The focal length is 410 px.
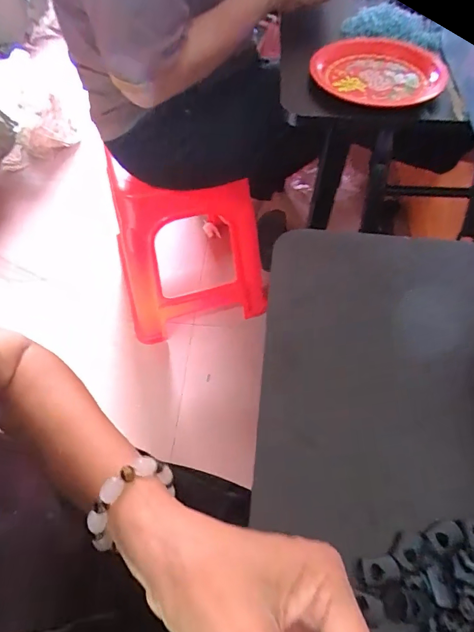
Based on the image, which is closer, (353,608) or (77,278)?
(353,608)

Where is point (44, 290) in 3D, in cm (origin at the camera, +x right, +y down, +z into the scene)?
(-77.1, -10.1, 162.6)

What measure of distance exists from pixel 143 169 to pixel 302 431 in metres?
0.573

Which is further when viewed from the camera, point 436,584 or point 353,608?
point 436,584

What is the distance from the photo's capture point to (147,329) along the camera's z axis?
3.570 ft

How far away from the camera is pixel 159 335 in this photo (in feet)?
3.589

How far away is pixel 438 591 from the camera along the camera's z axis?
22.5 centimetres

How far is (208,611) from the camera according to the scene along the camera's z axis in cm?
16.7

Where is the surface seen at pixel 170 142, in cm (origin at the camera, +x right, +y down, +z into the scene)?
(-11.2, -29.1, 68.0)

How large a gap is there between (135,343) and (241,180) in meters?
0.557

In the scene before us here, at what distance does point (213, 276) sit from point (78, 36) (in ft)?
2.868

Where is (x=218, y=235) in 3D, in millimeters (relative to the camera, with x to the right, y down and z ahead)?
(-58, -257, 1302)

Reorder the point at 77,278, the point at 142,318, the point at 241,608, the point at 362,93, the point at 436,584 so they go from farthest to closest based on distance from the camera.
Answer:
the point at 77,278, the point at 142,318, the point at 362,93, the point at 436,584, the point at 241,608

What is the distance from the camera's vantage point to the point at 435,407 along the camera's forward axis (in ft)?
1.240

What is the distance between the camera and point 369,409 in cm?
37.8

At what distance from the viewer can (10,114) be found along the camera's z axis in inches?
57.41

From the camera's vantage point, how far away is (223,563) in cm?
17.9

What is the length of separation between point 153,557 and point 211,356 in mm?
908

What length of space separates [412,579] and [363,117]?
1.557ft

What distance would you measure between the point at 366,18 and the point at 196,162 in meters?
0.330

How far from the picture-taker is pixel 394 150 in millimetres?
599

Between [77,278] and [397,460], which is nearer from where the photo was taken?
[397,460]

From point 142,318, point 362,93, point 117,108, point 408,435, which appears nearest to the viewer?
point 408,435
